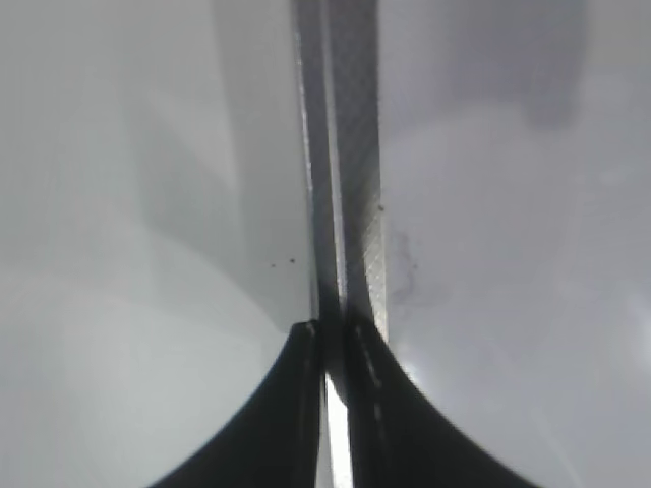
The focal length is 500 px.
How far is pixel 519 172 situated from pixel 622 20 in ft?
0.111

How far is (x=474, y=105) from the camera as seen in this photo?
100 millimetres

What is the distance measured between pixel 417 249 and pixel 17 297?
9.3 centimetres

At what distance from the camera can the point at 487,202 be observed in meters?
0.107

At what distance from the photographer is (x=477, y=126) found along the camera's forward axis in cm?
10.1

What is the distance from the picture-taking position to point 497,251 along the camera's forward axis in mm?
111

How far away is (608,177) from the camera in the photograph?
4.18 inches

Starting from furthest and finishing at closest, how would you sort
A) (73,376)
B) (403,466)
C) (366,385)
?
1. (73,376)
2. (366,385)
3. (403,466)

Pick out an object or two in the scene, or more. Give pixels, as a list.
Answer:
- frame rail (351,153)

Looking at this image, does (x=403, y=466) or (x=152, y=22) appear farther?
(x=152, y=22)

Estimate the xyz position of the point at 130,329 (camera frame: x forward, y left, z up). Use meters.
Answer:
(0.121, 0.048, -0.024)

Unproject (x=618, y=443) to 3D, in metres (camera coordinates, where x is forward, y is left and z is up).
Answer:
(0.127, -0.073, -0.054)

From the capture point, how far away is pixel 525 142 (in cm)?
10.3

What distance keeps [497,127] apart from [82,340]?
10.7 centimetres

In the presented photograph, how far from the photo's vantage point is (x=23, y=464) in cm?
13.3

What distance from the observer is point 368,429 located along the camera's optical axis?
0.075 metres

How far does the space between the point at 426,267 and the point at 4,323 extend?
3.92 inches

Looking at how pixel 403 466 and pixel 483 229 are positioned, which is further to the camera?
pixel 483 229
